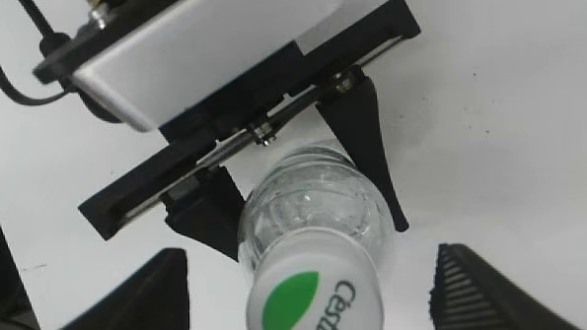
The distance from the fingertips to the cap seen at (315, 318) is 16 millimetres.
